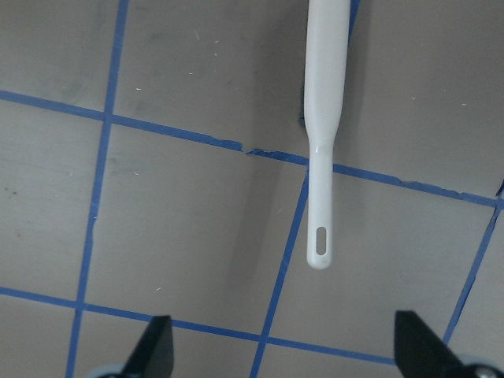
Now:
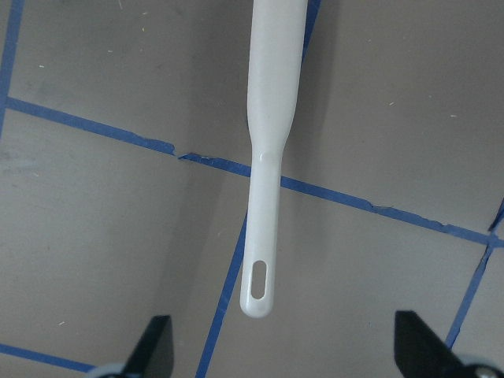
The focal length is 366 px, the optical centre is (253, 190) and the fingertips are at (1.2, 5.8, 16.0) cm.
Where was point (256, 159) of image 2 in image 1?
[313, 152]
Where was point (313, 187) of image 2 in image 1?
[353, 169]
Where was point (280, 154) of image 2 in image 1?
[331, 146]
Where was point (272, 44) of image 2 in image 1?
[324, 62]
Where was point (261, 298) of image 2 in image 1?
[323, 254]
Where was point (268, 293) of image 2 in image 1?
[329, 250]
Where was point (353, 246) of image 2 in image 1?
[387, 214]
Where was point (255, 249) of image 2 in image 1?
[316, 219]
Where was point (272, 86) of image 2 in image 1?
[324, 94]
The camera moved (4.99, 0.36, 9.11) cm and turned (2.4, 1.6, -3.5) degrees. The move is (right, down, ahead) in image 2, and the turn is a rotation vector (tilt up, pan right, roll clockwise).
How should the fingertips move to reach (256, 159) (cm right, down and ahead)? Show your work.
In image 1: (313, 152)
Lens distortion: small
Corrected for the turn = (313, 152) rotated by (-2.4, -1.6, 3.5) degrees = (304, 171)
Disparity in x = 304 - 256 = 48 px
Pixels from centre = 304 - 253 = 51 px
Depth = (focal length * move right - pixels from centre * move ahead) / disparity = (366 * 4.99 - 51 * 9.11) / 48 = (1826.34 - 464.61) / 48 = 1361.73 / 48 = 28.4 cm
Right of the camera = (x - centre x) * depth / focal length = (256 - 253) * 28.4 / 366 = 0.2 cm
Down from the camera = (y - centre y) * depth / focal length = (159 - 190) * 28.4 / 366 = -2.4 cm
From the fingertips = (right, down, depth) - fingertips = (0.2, -2.4, 28.4) - (1.2, 5.8, 16.0) = (-1.0, -8.2, 12.4) cm
Between the fingers? no
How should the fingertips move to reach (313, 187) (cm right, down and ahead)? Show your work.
In image 1: (353, 169)
Lens distortion: small
Corrected for the turn = (353, 169) rotated by (-2.4, -1.6, 3.5) degrees = (343, 190)
Disparity in x = 343 - 313 = 30 px
Pixels from centre = 343 - 253 = 90 px
Depth = (focal length * move right - pixels from centre * move ahead) / disparity = (366 * 4.99 - 90 * 9.11) / 30 = (1826.34 - 819.9) / 30 = 1006.44 / 30 = 33.5 cm
Right of the camera = (x - centre x) * depth / focal length = (313 - 253) * 33.5 / 366 = 5.5 cm
Down from the camera = (y - centre y) * depth / focal length = (187 - 190) * 33.5 / 366 = -0.3 cm
From the fingertips = (right, down, depth) - fingertips = (5.5, -0.3, 33.5) - (1.2, 5.8, 16.0) = (4.3, -6.1, 17.5) cm
Between the fingers? no
